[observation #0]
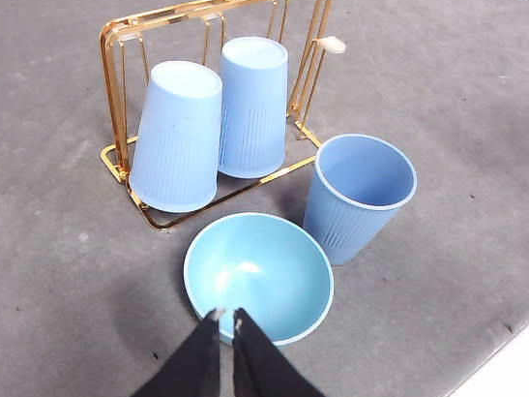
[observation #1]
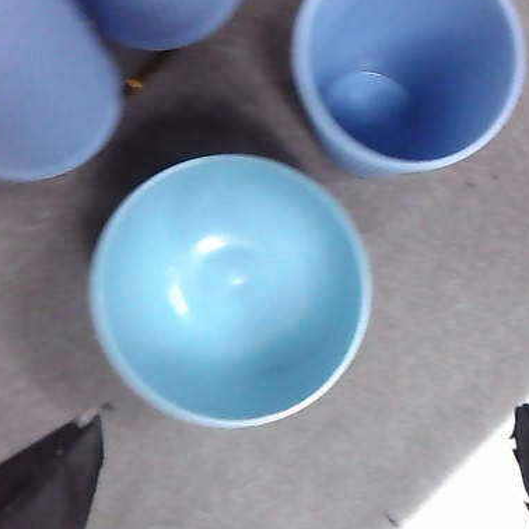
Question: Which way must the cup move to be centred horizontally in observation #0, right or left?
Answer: Right

